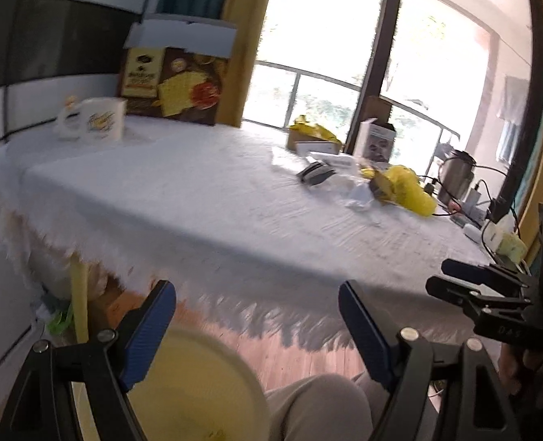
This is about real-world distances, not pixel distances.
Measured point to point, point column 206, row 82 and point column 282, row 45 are 194.2 cm apart.
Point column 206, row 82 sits 62.6 cm from the camera.
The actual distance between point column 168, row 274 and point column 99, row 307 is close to 46.7 cm.
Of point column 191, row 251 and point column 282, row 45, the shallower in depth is point column 191, row 251.
